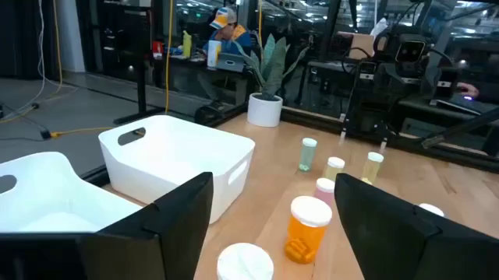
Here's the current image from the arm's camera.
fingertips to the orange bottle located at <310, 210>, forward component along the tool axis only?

~13.4 centimetres

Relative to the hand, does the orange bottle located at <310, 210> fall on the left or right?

right

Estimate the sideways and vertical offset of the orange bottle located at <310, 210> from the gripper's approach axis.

5.3 centimetres right, 10.6 centimetres down

